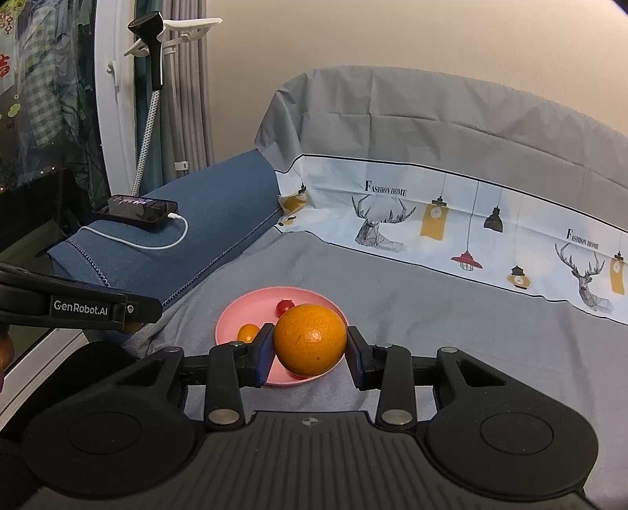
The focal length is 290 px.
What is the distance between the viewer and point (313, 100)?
0.711m

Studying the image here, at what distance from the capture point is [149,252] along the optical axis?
38.9cm

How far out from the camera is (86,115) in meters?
1.169

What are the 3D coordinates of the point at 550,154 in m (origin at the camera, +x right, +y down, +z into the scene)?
(0.620, -0.280, 0.533)

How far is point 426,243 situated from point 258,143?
55.6 cm

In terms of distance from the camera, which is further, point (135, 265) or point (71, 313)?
point (135, 265)

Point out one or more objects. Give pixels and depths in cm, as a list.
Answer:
- orange [310,339]: 12.0 cm

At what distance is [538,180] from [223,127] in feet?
3.661

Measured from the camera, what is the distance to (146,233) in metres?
0.400

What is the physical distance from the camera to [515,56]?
1.797ft

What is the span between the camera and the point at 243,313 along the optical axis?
0.457 metres

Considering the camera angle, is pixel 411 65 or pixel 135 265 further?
pixel 411 65

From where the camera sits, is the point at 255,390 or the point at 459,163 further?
the point at 459,163

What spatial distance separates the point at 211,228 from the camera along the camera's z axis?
515 millimetres

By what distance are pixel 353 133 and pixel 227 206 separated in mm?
385

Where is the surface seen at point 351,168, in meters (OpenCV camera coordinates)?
(0.106, -0.249, 0.740)

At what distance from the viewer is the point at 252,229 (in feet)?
2.154

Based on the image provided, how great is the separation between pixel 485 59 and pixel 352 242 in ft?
2.290
